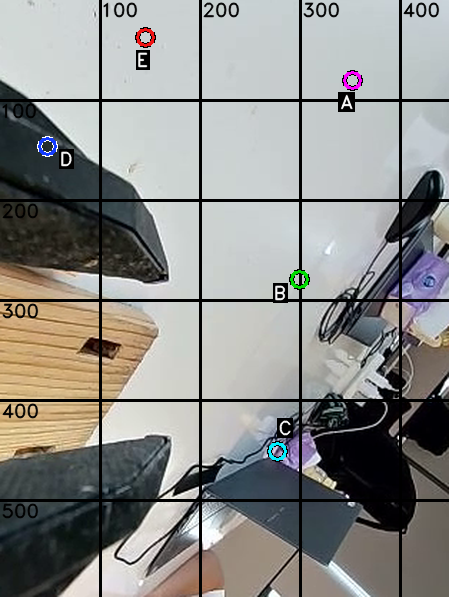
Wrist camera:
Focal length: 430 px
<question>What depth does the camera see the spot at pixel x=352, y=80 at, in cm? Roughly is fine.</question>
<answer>Approximately 36 cm</answer>
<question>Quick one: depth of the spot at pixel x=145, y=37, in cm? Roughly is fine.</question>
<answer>Approximately 20 cm</answer>
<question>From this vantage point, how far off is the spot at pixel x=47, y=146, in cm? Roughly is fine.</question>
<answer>Approximately 6 cm</answer>
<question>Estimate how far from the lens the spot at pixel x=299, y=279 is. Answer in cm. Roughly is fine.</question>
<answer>Approximately 52 cm</answer>
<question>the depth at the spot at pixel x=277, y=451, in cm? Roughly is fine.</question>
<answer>Approximately 106 cm</answer>
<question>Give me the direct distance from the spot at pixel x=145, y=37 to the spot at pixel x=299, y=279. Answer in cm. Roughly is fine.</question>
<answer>Approximately 35 cm</answer>
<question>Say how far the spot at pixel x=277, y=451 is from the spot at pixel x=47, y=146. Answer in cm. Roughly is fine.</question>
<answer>Approximately 109 cm</answer>
